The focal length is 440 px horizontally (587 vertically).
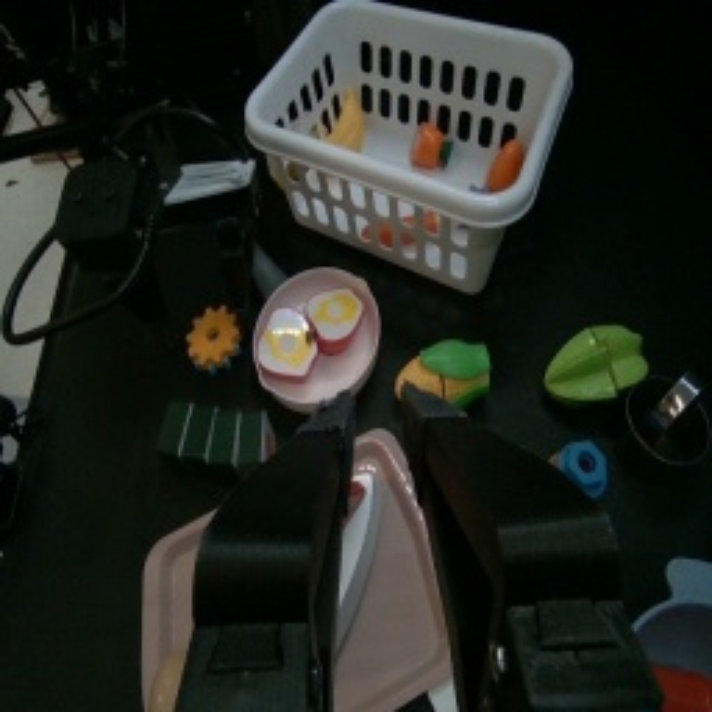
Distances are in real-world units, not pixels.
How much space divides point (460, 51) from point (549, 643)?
1.694 ft

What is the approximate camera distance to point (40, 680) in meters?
0.32

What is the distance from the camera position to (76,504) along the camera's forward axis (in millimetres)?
381

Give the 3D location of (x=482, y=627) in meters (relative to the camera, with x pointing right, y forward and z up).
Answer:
(0.029, 0.100, -0.047)

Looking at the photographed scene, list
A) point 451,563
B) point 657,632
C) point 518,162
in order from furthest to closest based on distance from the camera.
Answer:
point 518,162, point 657,632, point 451,563

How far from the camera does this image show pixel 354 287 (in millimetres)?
435

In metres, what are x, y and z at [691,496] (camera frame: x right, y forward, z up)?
(0.259, 0.336, -0.083)

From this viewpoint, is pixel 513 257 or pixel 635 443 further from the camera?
pixel 513 257

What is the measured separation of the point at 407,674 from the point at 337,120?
19.00 inches

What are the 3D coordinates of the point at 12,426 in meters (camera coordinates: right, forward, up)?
(-0.324, 0.404, -0.051)

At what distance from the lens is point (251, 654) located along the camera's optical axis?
0.07 m

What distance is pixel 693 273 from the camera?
43.5cm

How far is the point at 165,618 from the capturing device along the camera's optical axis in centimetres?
32.7

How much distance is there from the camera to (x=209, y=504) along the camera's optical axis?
37.0 centimetres

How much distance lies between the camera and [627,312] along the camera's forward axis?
42.1 cm

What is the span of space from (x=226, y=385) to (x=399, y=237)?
203 mm

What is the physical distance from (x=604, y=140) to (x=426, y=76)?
234 millimetres

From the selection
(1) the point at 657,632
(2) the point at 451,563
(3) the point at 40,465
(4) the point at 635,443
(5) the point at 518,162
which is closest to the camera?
(2) the point at 451,563

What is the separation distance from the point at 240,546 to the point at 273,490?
1.5 centimetres

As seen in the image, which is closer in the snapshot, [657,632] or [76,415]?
[657,632]

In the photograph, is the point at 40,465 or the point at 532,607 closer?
the point at 532,607

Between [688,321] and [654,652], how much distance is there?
0.24 meters

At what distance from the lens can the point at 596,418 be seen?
374 millimetres
